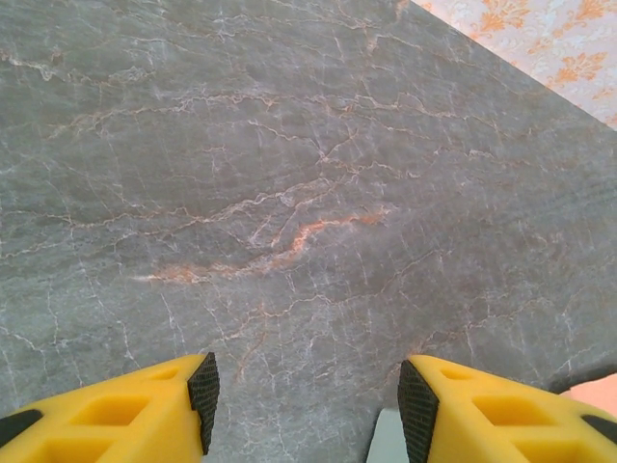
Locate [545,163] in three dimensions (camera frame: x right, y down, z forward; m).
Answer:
(0.276, -0.079, 0.430)

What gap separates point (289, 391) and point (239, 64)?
0.21 meters

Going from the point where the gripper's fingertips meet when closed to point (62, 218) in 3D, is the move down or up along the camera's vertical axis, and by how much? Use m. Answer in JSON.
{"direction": "up", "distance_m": 0.041}

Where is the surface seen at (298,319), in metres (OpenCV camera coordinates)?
(-0.003, 0.052, 0.226)

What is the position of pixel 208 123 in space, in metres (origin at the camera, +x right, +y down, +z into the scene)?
(-0.058, -0.066, 0.231)

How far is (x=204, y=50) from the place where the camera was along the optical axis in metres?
0.24

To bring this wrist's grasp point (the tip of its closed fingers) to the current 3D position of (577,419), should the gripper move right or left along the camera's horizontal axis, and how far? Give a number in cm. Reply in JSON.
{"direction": "right", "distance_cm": 4.3}

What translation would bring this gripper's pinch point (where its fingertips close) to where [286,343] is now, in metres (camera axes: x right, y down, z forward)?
(-0.011, 0.030, 0.125)

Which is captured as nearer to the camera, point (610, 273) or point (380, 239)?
point (380, 239)

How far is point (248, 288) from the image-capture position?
0.22 meters

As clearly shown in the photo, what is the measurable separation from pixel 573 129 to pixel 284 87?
43.1 centimetres

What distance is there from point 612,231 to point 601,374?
197 millimetres

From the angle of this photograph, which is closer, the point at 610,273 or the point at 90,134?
the point at 90,134

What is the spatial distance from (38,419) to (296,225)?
0.620 ft

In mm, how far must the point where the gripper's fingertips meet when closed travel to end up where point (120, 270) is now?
131

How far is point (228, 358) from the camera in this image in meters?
0.20

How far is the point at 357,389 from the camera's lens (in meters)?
0.23

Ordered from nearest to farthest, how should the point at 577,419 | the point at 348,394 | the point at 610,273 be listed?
the point at 577,419 → the point at 348,394 → the point at 610,273

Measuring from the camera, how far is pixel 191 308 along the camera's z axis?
198 mm

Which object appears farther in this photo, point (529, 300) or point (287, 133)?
point (529, 300)

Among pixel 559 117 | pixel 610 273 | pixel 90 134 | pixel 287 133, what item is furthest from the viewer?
pixel 559 117

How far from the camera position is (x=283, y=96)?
0.27m

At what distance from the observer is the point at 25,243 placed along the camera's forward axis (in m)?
0.17

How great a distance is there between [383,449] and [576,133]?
48.6 centimetres

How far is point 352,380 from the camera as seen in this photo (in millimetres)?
234

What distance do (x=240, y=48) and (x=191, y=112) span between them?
0.07m

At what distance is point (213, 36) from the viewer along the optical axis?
250mm
